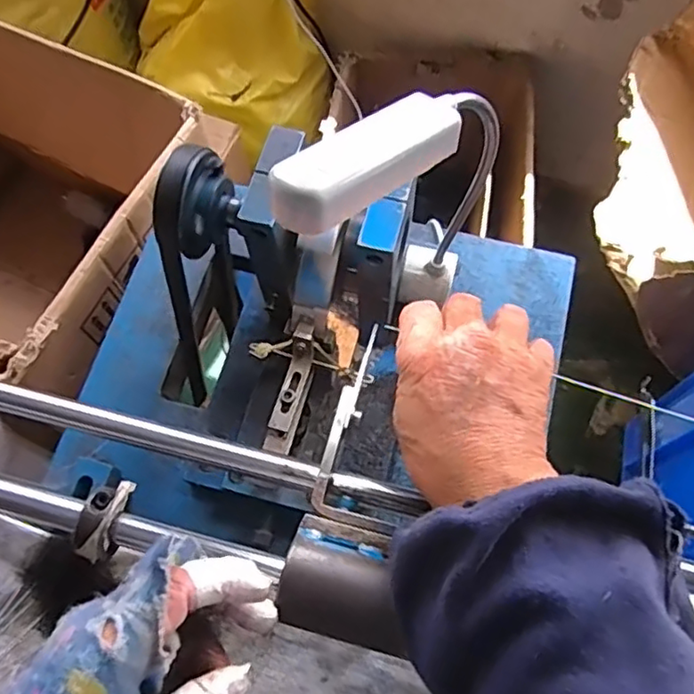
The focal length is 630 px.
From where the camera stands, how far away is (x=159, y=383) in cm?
45.1

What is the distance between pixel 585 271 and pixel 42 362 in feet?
3.12

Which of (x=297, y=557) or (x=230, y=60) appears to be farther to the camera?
(x=230, y=60)

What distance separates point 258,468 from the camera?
1.070 ft

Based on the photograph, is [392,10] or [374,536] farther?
[392,10]

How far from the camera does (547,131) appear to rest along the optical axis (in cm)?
113.4

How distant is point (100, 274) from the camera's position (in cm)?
53.9

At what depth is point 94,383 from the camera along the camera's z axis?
1.471ft

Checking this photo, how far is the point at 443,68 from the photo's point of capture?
1.05 metres

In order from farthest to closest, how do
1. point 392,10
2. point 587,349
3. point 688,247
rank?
point 587,349 > point 392,10 > point 688,247

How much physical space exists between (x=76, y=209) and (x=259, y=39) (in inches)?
15.83

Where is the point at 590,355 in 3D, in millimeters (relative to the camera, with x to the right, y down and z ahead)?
(446, 15, 1156)

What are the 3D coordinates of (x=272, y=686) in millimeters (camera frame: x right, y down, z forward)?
(-44, 203, 376)

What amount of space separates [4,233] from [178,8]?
1.504 feet

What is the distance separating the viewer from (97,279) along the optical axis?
0.54 m

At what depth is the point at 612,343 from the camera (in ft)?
3.70

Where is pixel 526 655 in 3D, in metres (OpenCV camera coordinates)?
(0.064, 0.111, 0.227)

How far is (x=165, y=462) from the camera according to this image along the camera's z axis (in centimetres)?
43.2

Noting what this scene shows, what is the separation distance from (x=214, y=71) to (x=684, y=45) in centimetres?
68.0

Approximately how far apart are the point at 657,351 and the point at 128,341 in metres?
0.57

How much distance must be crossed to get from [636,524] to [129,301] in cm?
37.2

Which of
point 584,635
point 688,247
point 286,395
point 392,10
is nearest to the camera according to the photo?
point 584,635

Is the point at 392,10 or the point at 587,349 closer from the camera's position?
the point at 392,10
